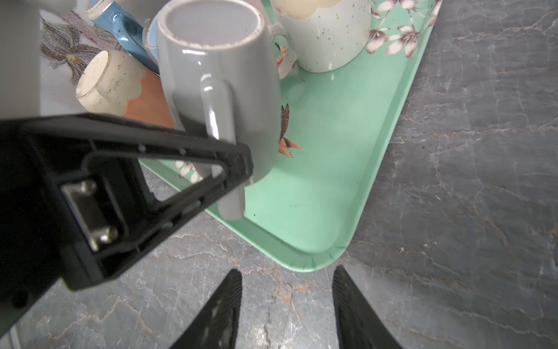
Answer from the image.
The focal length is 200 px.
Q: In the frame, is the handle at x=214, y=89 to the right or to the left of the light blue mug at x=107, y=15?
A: right
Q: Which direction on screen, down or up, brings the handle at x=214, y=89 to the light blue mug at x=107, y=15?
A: up
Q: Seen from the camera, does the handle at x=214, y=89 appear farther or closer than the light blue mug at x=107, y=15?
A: closer
